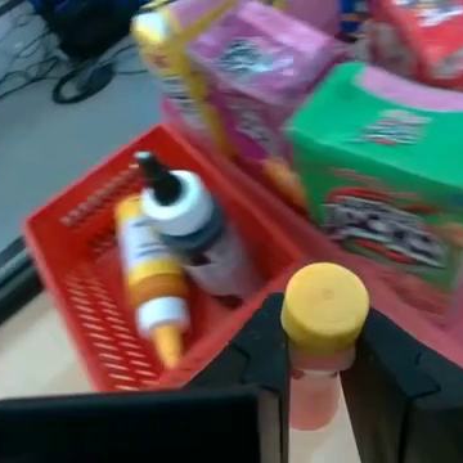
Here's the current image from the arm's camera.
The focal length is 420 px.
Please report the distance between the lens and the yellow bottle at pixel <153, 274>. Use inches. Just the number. 9.4
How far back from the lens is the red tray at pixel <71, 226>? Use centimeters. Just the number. 27.1
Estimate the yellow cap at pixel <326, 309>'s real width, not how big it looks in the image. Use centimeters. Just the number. 1.5
